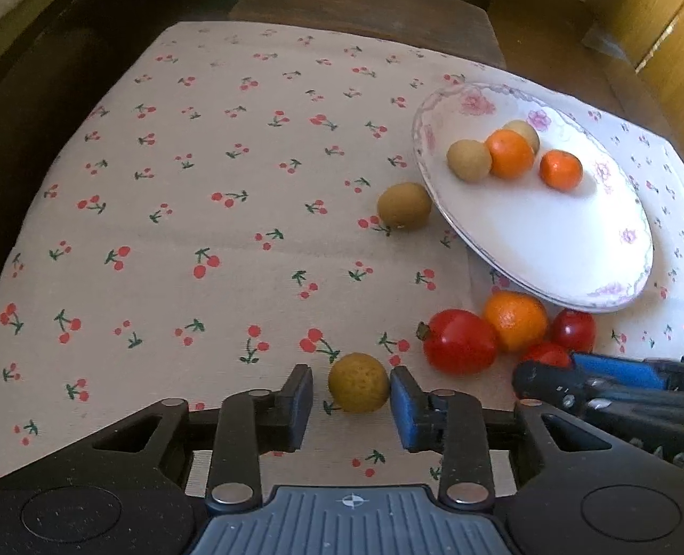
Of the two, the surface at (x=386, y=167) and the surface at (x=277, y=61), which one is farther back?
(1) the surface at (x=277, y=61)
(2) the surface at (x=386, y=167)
1

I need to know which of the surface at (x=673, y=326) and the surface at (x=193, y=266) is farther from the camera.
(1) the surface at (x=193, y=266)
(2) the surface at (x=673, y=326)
2

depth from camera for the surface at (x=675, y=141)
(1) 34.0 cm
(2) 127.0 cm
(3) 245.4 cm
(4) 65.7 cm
4

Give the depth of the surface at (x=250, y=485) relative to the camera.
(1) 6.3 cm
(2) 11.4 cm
1

